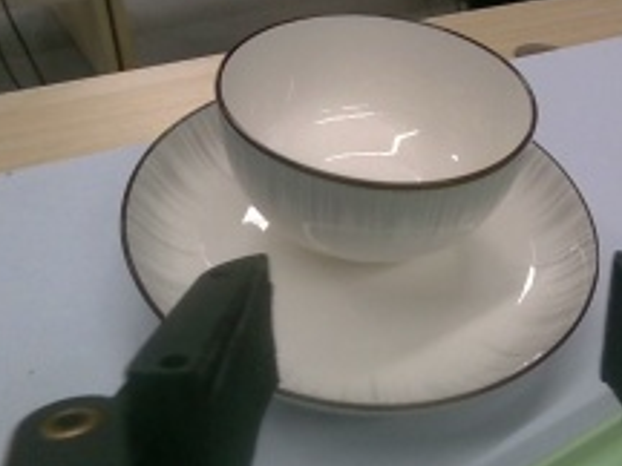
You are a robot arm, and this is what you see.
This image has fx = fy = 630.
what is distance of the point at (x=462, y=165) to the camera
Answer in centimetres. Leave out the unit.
25.8

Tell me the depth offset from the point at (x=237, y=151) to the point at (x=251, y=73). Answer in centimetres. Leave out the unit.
4.1

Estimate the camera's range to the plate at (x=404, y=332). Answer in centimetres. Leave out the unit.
22.7

